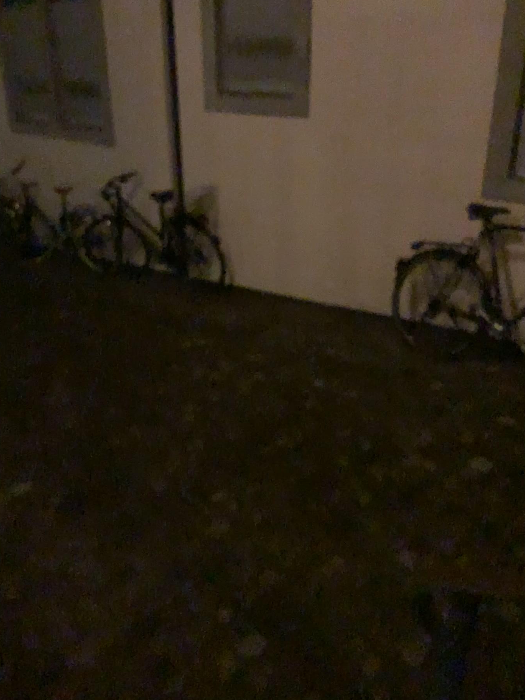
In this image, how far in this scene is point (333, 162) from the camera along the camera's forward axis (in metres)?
4.60

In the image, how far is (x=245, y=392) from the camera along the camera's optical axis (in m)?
3.88

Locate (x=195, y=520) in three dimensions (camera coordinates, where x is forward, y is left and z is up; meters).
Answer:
(2.71, 0.29, -0.74)

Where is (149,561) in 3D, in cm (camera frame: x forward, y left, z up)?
(249, 45, -84)

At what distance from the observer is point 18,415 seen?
3.74 metres

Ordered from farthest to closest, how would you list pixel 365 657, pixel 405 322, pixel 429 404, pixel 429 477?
pixel 405 322
pixel 429 404
pixel 429 477
pixel 365 657

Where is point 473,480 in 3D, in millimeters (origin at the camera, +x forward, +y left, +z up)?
(2884, -969, -598)

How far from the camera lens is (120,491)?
9.69 ft

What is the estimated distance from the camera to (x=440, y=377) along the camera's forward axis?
3865 millimetres

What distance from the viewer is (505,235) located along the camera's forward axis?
3.92 meters

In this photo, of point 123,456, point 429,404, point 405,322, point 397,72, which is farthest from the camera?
point 405,322

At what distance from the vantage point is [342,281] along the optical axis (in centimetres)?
493

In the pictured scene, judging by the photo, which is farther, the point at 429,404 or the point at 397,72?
the point at 397,72

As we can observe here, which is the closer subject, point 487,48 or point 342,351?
point 487,48

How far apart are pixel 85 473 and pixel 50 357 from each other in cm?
162

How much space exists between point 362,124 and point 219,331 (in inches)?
73.2

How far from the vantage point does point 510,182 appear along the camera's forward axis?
382 centimetres

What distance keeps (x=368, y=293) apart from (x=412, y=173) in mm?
972

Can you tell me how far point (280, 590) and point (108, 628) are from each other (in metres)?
0.61

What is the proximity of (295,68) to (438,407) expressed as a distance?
2.69 m

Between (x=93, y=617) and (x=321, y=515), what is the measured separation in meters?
1.00

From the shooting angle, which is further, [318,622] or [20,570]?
[20,570]

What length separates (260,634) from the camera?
2130mm
